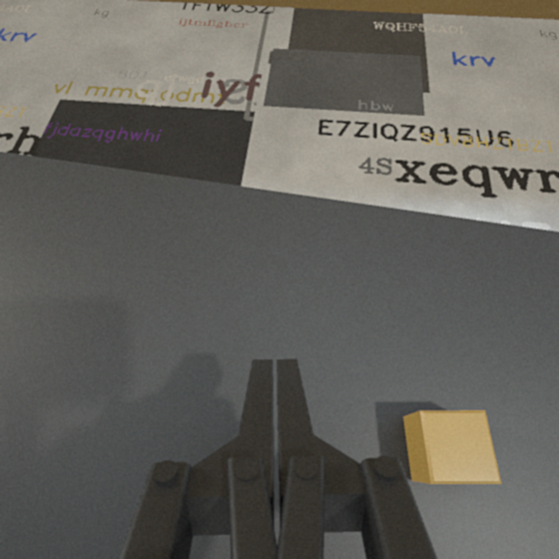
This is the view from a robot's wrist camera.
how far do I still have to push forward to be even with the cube approximately 0.3 inches
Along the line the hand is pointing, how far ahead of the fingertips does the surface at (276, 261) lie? approximately 3.7 inches
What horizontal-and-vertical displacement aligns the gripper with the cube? 2.4 inches right, 1.6 inches down
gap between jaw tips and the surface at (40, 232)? approximately 6.6 inches
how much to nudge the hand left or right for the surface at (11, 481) 4.2 inches left
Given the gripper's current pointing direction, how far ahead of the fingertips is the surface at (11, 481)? approximately 0.8 inches
